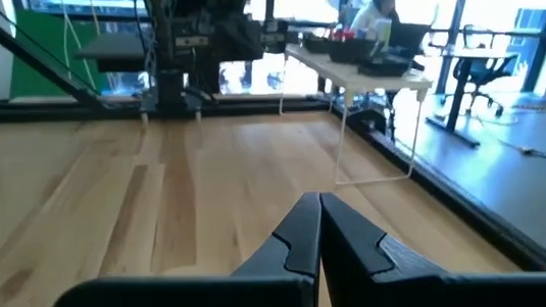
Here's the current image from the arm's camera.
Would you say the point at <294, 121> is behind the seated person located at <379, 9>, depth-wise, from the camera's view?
No

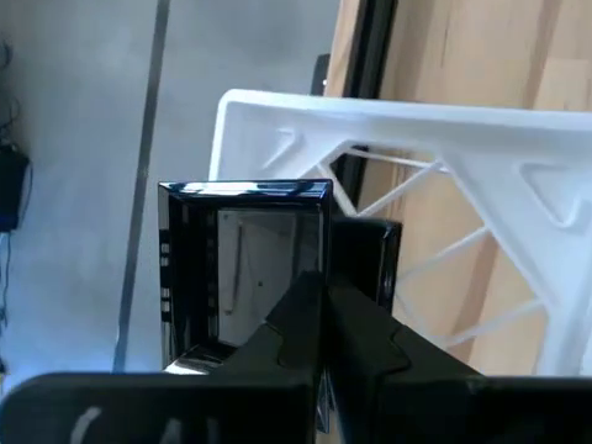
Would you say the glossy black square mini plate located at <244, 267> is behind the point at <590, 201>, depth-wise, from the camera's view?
Yes

